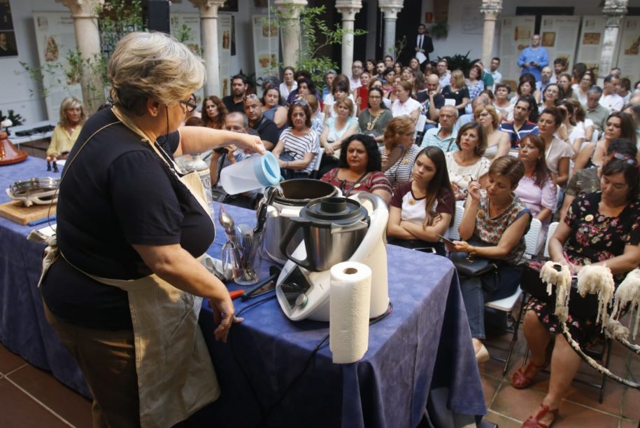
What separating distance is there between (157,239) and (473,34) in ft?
57.3

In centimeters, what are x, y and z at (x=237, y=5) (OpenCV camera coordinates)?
(-209, -528, 1322)

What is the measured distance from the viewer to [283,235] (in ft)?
6.72

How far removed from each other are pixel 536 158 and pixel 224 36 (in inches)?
402

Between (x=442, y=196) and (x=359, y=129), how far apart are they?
3148 millimetres

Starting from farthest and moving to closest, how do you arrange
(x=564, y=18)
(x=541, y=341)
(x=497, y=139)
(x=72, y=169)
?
(x=564, y=18)
(x=497, y=139)
(x=541, y=341)
(x=72, y=169)

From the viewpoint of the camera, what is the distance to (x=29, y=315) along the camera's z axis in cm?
274

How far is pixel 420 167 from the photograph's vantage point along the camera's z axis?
3460 millimetres

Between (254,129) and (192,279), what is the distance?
13.4 ft

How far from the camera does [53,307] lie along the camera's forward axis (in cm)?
171

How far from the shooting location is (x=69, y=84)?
898 centimetres

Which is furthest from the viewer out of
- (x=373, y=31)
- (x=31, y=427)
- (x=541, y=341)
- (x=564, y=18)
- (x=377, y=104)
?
(x=373, y=31)

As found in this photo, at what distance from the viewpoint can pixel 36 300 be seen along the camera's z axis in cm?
265

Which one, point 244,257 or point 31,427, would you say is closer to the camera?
point 244,257

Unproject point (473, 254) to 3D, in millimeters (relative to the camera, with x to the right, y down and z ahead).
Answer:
(947, 249, 3271)

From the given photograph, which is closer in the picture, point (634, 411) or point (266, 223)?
point (266, 223)

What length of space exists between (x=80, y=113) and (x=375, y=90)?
3.37m

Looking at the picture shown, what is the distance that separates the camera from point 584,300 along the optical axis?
2718 millimetres

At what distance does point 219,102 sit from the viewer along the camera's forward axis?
214 inches

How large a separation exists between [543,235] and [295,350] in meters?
2.82

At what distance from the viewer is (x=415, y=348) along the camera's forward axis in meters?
1.96

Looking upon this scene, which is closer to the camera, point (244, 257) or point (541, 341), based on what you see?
point (244, 257)

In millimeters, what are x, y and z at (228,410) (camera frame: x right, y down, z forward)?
(-360, 768, 2069)
